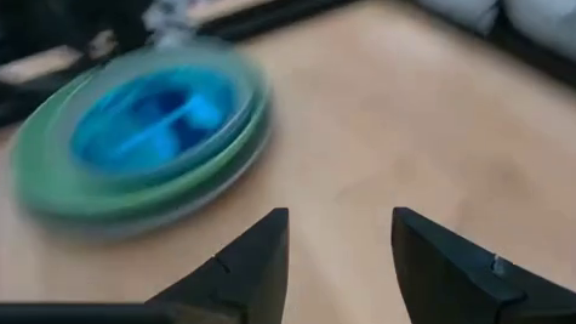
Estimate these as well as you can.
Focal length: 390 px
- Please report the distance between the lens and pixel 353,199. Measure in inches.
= 12.6
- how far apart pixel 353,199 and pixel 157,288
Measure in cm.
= 16.4
